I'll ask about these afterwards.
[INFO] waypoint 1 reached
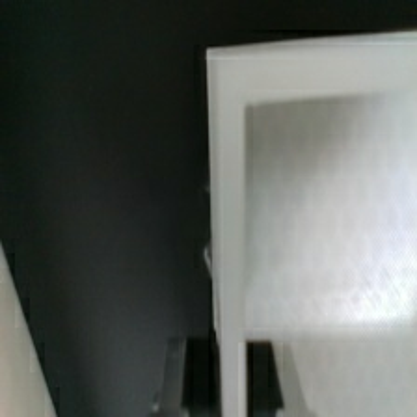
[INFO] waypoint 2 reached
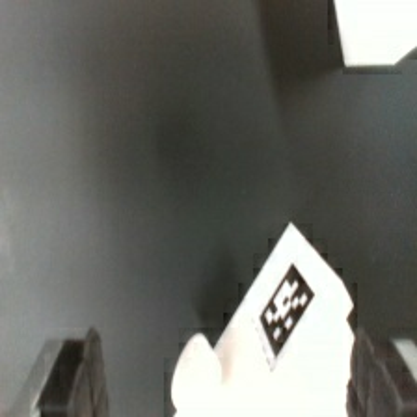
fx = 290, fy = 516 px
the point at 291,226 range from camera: 14.2 cm.
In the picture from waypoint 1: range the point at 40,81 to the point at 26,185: 2.2 cm.
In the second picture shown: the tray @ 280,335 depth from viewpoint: 11.6 cm.
